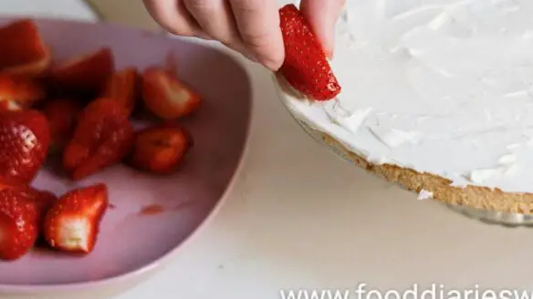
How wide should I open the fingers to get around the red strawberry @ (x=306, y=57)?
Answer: 19 mm
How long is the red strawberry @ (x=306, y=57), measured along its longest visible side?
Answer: 40 mm
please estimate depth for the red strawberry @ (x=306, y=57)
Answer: 606 mm
